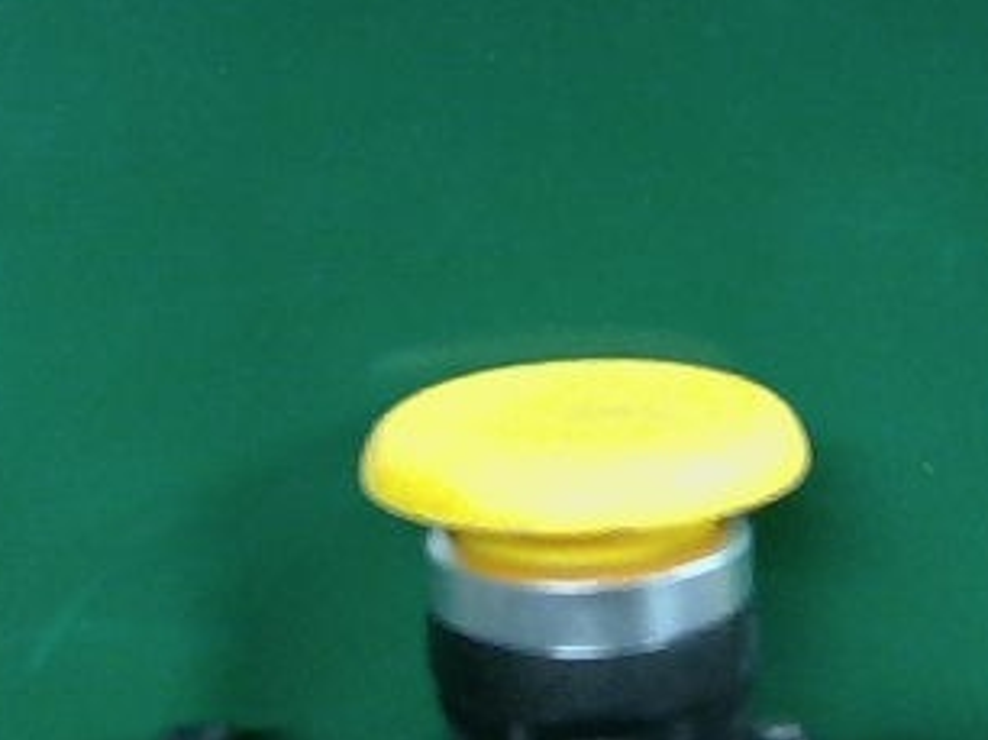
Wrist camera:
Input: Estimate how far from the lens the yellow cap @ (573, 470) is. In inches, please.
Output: approx. 4.9in
